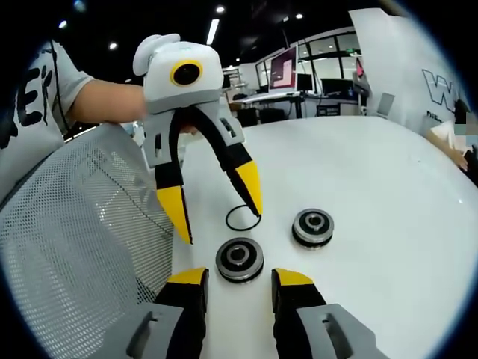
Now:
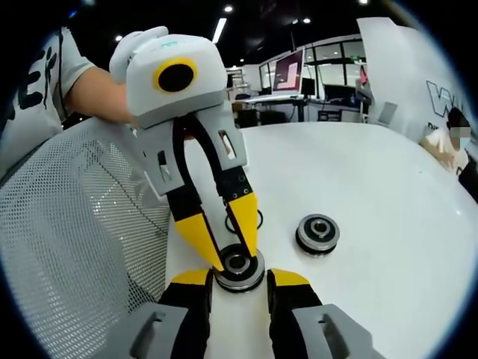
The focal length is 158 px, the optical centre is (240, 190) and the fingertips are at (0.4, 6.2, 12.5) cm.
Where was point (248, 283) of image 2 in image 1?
[249, 273]
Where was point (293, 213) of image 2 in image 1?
[289, 207]
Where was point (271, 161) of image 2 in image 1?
[269, 158]
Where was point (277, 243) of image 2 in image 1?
[274, 237]
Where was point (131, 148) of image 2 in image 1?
[134, 155]
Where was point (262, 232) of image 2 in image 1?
[259, 228]
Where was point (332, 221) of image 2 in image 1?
[327, 214]
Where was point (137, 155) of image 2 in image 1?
[140, 160]
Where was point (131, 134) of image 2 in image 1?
[132, 142]
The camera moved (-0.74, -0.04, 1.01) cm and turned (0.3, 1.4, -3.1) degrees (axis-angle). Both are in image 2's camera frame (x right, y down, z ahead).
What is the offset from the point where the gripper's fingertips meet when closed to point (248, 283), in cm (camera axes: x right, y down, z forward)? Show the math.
In image 1: (249, 273)
Lens distortion: too large to triangulate
Depth by eye ≈ 10.4 cm
Right of the camera ≈ 0.6 cm
Down from the camera ≈ 6.9 cm
From the fingertips = (right, down, depth) − fingertips = (0.6, 6.9, 10.4) − (0.4, 6.2, 12.5) = (0.2, 0.7, -2.1) cm
Would closing now pinch that exact spot? yes
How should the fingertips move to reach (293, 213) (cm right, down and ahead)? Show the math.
In image 1: (289, 207)
Lens distortion: small
Corrected for the turn = (289, 207) rotated by (-0.3, -1.4, 3.1) degrees = (284, 210)
Disparity in x = 284 − 293 = -9 px, too small to triangulate
Depth by eye ≈ 17.8 cm
Right of the camera ≈ 6.3 cm
Down from the camera ≈ 2.7 cm
From the fingertips = (right, down, depth) − fingertips = (6.3, 2.7, 17.8) − (0.4, 6.2, 12.5) = (5.9, -3.5, 5.3) cm
Would closing now pinch that exact spot? no
